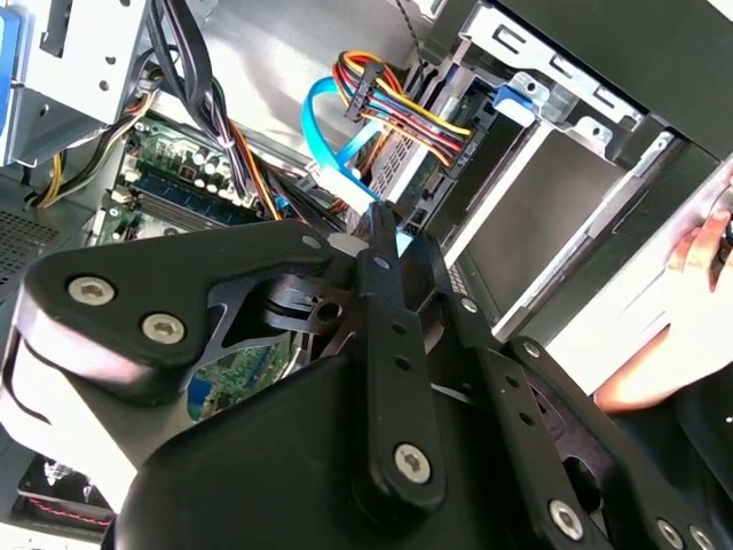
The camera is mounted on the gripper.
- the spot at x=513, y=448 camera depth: 0.075 m.
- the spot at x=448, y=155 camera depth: 0.189 m.
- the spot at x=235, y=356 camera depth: 0.429 m.
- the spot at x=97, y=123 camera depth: 0.240 m.
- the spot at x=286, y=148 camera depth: 0.342 m.
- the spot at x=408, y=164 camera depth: 0.204 m.
